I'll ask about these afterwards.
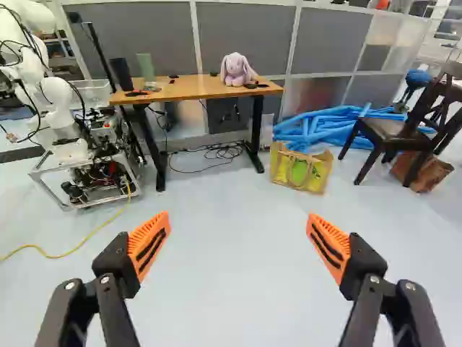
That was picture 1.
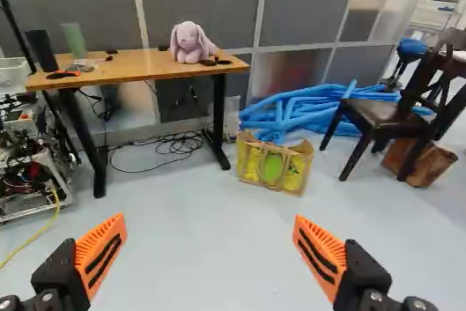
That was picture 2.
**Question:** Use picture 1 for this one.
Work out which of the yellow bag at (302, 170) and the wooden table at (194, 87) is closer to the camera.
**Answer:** The wooden table, by the look of it.

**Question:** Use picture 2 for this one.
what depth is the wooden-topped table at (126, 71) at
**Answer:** About 104 cm.

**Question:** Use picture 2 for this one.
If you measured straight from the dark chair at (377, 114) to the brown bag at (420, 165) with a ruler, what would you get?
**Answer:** They're about 50 cm apart.

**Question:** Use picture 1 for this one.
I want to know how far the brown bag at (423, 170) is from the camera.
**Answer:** Maybe 137 cm.

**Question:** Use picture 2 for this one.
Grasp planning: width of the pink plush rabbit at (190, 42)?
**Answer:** Looks like 21 cm.

